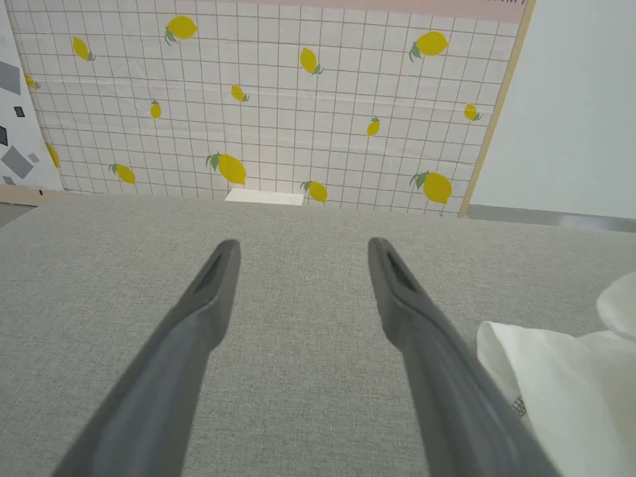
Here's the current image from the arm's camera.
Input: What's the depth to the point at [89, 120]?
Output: approx. 84.1 centimetres
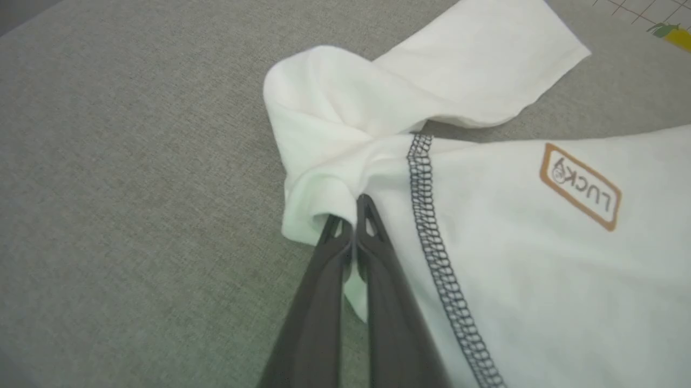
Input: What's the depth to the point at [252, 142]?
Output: approx. 14.1 centimetres
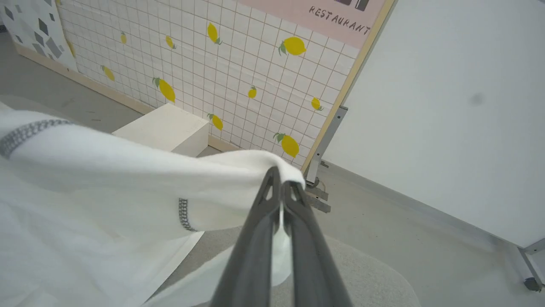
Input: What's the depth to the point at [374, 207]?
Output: approx. 97.1 centimetres
